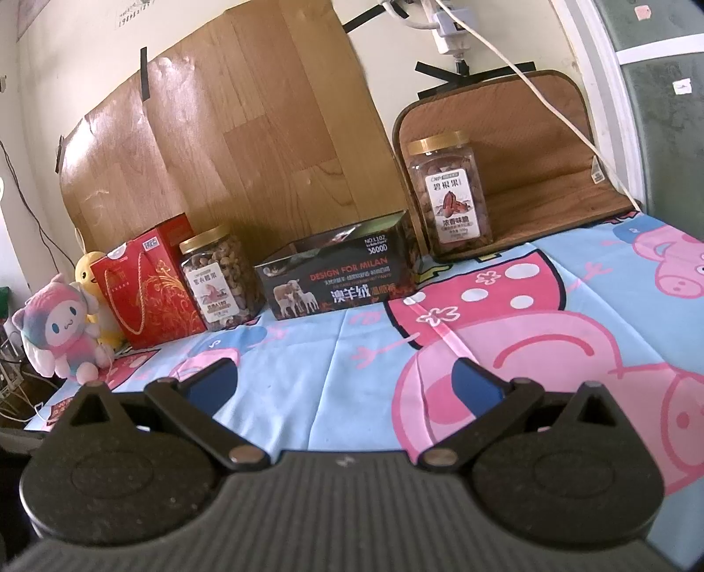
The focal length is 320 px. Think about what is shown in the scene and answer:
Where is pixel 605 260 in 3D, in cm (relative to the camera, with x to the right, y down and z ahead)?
(27.8, -2.3, 26.4)

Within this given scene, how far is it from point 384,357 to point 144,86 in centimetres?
66.2

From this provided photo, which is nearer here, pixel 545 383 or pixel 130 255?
pixel 545 383

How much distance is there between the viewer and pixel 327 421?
8.89 inches

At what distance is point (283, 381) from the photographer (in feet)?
0.966

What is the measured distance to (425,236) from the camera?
1.722 feet

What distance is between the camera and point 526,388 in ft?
0.252

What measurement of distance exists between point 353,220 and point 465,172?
8.74 inches

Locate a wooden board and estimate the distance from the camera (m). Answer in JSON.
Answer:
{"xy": [228, 132], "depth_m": 0.510}

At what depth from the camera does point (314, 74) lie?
1.508 ft

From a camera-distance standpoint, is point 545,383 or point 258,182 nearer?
point 545,383

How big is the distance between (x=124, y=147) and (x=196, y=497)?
2.377 feet

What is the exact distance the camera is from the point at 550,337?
211 mm

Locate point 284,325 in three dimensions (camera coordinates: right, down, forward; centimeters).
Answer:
(-7.5, 5.7, 41.5)

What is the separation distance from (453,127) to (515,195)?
0.153 metres

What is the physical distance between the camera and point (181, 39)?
438 millimetres

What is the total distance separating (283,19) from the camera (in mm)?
419
